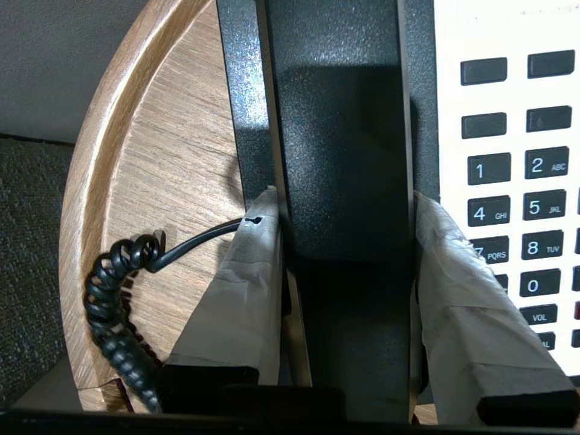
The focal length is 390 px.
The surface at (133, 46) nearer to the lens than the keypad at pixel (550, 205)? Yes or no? No
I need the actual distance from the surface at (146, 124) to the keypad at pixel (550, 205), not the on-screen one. ~177 millimetres
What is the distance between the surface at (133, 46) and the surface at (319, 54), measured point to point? ~133 millimetres
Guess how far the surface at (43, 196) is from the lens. ~504 millimetres
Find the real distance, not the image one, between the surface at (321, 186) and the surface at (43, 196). ~519 millimetres
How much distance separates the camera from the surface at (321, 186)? ~89 millimetres
